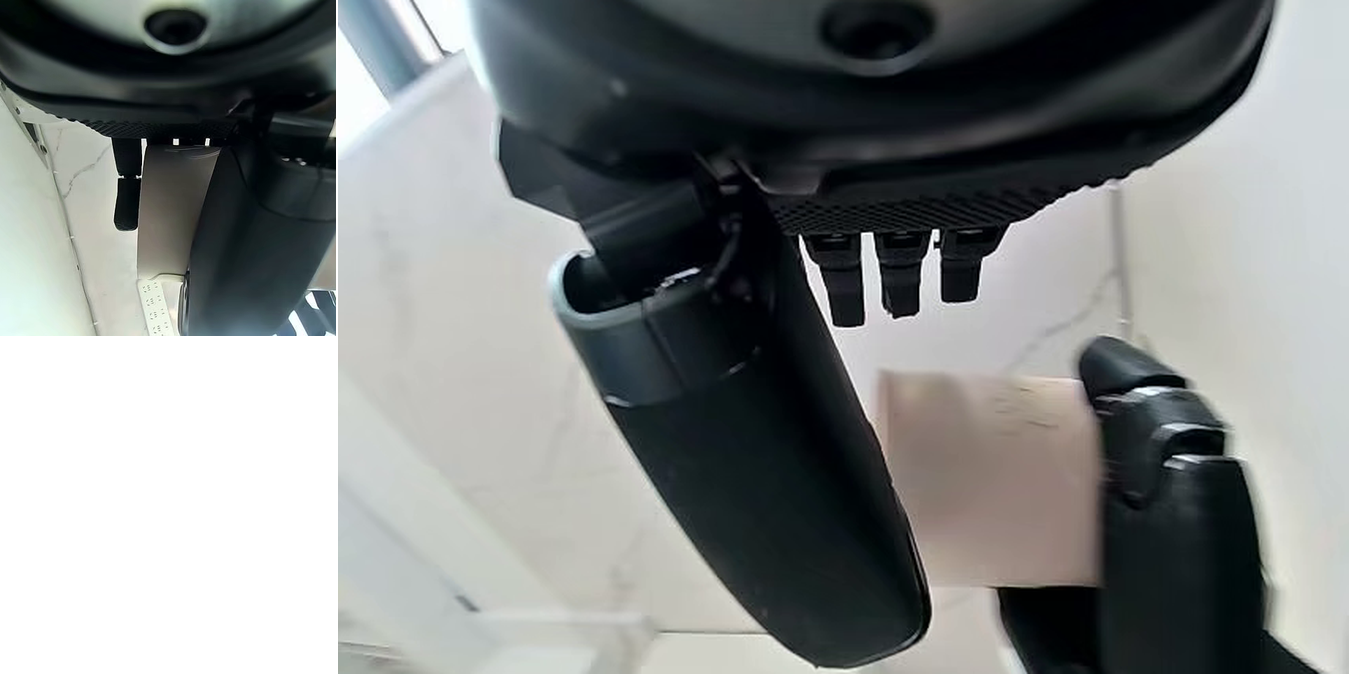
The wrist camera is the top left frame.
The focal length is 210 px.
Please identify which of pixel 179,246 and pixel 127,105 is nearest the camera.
pixel 127,105
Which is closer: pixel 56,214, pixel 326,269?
pixel 326,269
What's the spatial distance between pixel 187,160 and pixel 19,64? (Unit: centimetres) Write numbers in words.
six centimetres
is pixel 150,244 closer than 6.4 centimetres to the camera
nope
